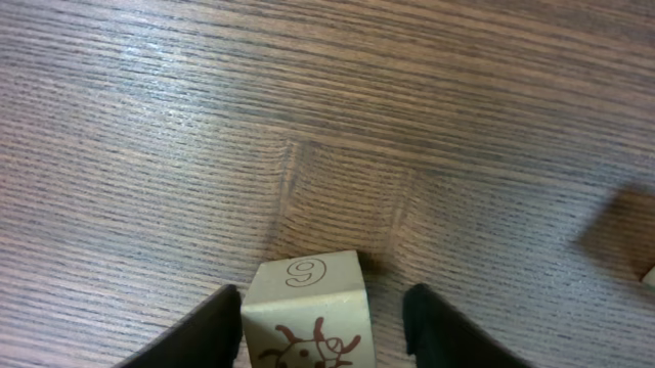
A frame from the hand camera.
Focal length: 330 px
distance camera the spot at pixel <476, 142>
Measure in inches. 4.0 in
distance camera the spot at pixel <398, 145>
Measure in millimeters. 103 mm
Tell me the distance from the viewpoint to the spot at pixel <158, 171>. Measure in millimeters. 105 mm
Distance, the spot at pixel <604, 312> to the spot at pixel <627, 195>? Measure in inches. 1.6 in
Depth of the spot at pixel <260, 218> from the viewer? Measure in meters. 0.107 m
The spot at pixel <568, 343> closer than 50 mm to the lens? No
